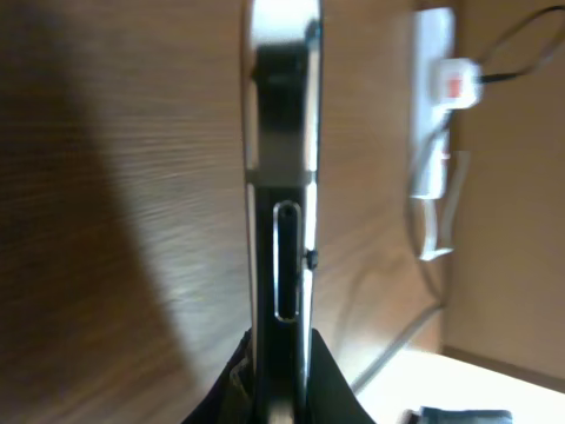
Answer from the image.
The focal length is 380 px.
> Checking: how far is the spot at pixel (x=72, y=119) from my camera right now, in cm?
10.5 cm
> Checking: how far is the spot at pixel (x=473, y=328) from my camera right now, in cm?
81.8 cm
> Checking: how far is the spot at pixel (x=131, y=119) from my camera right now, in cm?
12.1 cm
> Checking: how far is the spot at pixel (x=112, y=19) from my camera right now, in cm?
11.3 cm
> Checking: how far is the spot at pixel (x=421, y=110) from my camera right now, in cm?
42.4 cm
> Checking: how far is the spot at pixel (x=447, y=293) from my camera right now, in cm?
80.4 cm
